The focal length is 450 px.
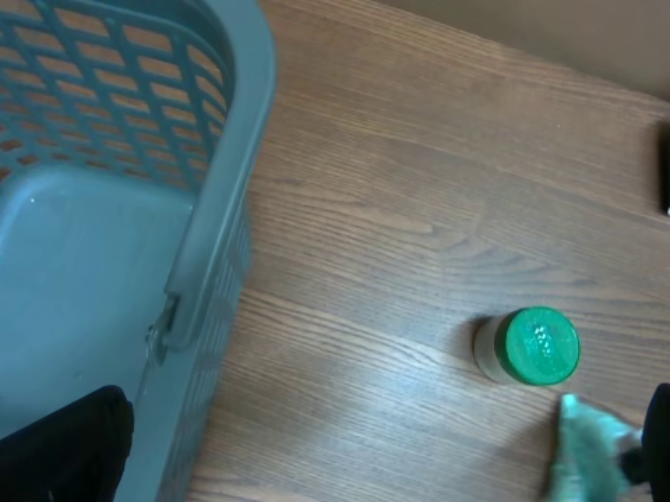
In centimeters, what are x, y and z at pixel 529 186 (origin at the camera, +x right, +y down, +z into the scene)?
(21.8, -7.2, 48.9)

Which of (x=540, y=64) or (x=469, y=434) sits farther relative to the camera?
(x=540, y=64)

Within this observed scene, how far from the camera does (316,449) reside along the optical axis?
419 millimetres

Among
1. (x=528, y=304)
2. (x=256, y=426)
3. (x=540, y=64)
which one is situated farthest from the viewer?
(x=540, y=64)

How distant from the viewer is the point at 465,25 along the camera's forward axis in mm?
535

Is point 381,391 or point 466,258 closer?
point 381,391

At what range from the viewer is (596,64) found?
1.703ft

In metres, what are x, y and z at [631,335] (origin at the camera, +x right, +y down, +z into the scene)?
(0.313, 0.089, 0.451)

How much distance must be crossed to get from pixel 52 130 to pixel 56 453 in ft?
1.224

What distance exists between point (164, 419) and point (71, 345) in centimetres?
28.1

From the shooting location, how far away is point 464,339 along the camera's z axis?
0.447 meters

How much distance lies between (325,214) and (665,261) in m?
0.379

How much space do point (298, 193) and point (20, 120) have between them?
23.7 cm

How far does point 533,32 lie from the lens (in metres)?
0.513

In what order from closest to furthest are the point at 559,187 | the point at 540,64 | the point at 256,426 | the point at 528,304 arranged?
the point at 256,426
the point at 528,304
the point at 559,187
the point at 540,64

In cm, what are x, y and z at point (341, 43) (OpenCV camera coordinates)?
(0.8, -24.1, 52.7)

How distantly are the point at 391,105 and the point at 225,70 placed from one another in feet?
1.079

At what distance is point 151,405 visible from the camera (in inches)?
7.12

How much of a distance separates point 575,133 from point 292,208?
0.340m

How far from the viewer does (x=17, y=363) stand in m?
0.406

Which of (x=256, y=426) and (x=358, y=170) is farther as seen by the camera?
(x=358, y=170)

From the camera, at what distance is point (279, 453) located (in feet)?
1.371

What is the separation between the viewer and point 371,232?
1.548ft
